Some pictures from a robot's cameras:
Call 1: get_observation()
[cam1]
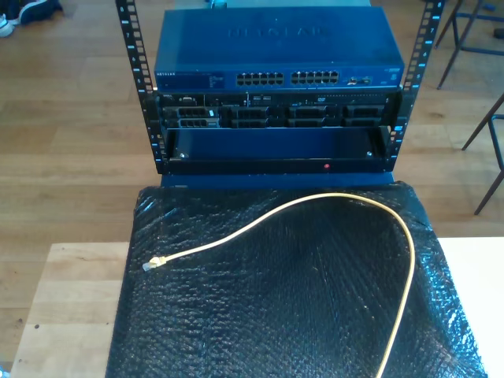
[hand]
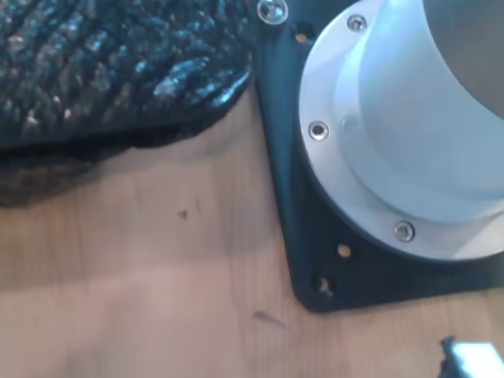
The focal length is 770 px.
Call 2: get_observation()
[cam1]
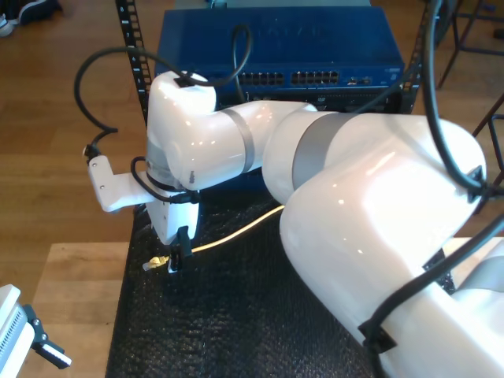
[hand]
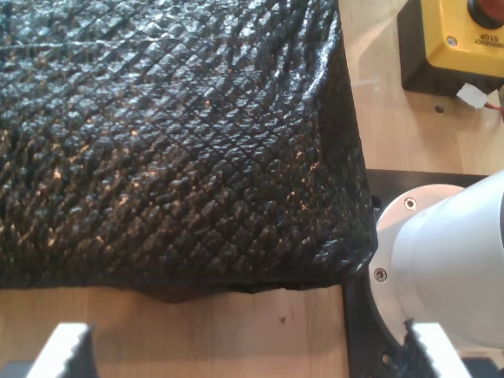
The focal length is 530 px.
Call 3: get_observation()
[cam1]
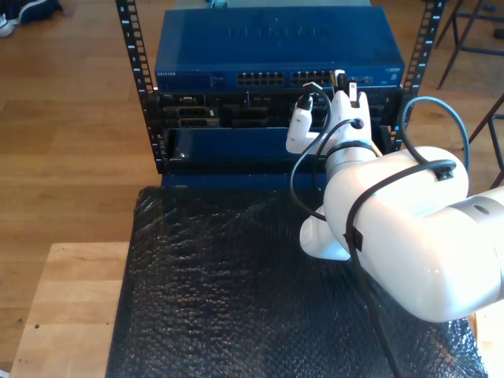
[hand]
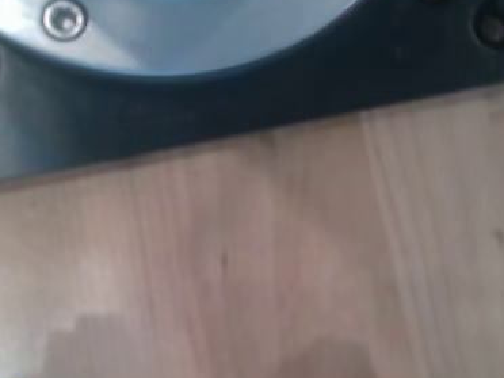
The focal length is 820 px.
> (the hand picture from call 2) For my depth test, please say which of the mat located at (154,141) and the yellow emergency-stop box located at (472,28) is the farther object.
The yellow emergency-stop box.
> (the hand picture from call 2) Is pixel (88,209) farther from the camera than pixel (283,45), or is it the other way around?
Pixel (283,45).
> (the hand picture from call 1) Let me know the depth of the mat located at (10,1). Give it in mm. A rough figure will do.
Around 227 millimeters.
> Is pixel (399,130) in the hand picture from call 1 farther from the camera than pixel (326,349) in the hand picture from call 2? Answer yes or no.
No.
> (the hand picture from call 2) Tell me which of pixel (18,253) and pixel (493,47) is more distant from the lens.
Pixel (493,47).
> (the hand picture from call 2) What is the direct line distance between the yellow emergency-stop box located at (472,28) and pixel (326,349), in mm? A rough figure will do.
Around 227 millimeters.
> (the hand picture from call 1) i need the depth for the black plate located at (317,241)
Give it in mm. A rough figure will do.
Around 323 millimeters.
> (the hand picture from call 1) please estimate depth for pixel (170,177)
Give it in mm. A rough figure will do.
Around 325 millimeters.
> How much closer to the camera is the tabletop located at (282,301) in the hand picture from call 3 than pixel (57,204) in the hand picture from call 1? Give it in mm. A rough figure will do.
138 millimeters.
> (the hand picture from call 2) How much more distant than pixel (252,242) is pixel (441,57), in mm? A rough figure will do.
Around 123 millimeters.
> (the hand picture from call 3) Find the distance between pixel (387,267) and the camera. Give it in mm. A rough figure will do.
Around 177 millimeters.
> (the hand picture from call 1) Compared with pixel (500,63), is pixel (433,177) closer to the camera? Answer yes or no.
No.
